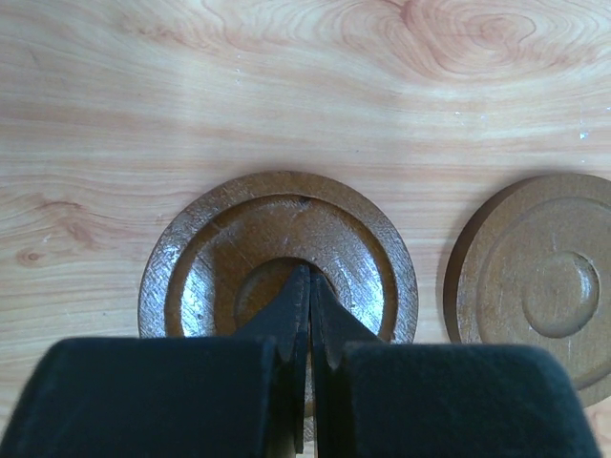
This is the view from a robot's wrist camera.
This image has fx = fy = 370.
Q1. What depth would a depth sensor at the camera report for the point at (551,149)?
A1. The camera sees the point at (551,149) at a depth of 171 mm.

Q2. From where this photo was taken, how far away is the point at (348,125)?
A2. From the lens, the point at (348,125) is about 154 mm away.

Q3. Work out how far the point at (201,70) is from the camera's viewpoint.
A3. The point at (201,70) sits 143 mm from the camera.

Q4. Judging from the image, how far is the point at (252,297) from the point at (317,135)?
A4. The point at (252,297) and the point at (317,135) are 70 mm apart.

Q5. What's the range from the camera to the point at (592,341)?
A5. The point at (592,341) is at a depth of 172 mm.

Q6. Is the point at (587,176) less than 76 mm out from the lens? Reply YES or NO.
A6. NO

Q7. Can you tell how far the point at (317,135) is from the camera?
A7. Judging by eye, the point at (317,135) is 153 mm from the camera.

Q8. Camera-to-point at (252,297) range?
A8. Judging by eye, the point at (252,297) is 147 mm from the camera.

